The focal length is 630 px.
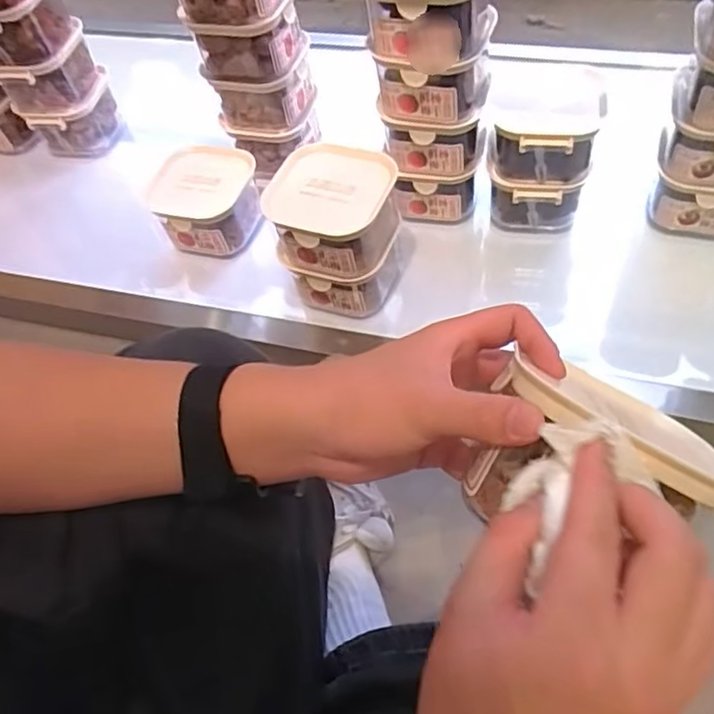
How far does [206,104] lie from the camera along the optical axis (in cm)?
115.3

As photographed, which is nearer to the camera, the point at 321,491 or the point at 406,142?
the point at 321,491

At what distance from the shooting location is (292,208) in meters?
0.598

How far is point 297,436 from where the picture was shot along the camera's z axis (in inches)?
12.41

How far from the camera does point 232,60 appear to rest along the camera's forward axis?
0.730 metres

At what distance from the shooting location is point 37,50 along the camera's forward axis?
0.773 m

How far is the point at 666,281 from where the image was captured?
0.729 metres

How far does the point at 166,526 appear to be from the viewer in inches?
15.48

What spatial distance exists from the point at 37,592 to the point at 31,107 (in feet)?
2.288

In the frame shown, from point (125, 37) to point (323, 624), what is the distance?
995 millimetres

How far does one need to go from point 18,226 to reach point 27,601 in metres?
0.712

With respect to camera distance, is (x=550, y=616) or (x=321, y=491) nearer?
(x=550, y=616)

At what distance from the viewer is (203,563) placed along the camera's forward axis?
39.1 centimetres

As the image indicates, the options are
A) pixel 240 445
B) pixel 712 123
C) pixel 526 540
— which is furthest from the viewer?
pixel 712 123

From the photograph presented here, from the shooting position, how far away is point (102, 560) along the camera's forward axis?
1.249 feet

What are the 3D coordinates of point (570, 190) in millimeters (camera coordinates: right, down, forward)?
(224, -174, 649)

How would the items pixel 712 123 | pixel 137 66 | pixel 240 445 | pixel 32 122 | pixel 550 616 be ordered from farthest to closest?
pixel 137 66
pixel 32 122
pixel 712 123
pixel 240 445
pixel 550 616

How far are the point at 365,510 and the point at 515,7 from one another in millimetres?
1010

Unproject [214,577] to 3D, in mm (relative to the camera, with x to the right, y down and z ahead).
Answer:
(-85, 133, 392)

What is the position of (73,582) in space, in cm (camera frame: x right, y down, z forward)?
(-16.0, 12.8, 37.3)

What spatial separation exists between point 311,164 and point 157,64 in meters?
0.633

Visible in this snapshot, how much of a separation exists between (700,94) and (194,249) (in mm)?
549

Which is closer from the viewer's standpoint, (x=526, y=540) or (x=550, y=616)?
(x=550, y=616)
